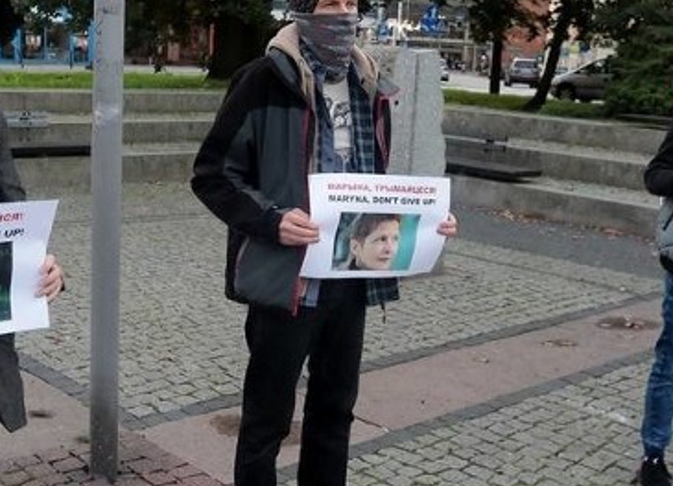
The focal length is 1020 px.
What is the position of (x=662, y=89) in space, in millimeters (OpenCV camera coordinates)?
(4540, -2144, 14147)

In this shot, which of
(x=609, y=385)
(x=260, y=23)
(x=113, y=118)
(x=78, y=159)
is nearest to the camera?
(x=113, y=118)

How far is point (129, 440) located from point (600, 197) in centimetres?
799

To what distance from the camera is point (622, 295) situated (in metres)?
8.64

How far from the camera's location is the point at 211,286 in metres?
8.22

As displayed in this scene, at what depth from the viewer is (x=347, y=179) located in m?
3.44

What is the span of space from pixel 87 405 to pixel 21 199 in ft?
9.25

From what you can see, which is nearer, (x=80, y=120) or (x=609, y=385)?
(x=609, y=385)

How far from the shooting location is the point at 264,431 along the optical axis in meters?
3.58

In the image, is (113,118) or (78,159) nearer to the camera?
(113,118)

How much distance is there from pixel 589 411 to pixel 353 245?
9.04 feet

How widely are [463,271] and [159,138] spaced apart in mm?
6674

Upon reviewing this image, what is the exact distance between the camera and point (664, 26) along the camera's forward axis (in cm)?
1414

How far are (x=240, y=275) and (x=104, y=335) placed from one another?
3.97 feet

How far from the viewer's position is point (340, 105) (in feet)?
11.7

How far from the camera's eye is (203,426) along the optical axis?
5.20 m

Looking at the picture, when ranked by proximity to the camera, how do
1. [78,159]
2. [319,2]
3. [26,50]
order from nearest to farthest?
[319,2], [78,159], [26,50]

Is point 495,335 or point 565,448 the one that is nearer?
point 565,448

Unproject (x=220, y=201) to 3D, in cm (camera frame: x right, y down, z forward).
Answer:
(-39, -14, 341)

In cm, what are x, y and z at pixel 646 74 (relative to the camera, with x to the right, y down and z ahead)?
(438, -239, 1436)

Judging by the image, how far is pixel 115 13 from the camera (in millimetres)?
4240

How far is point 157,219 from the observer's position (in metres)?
11.1

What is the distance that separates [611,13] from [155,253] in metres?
8.65
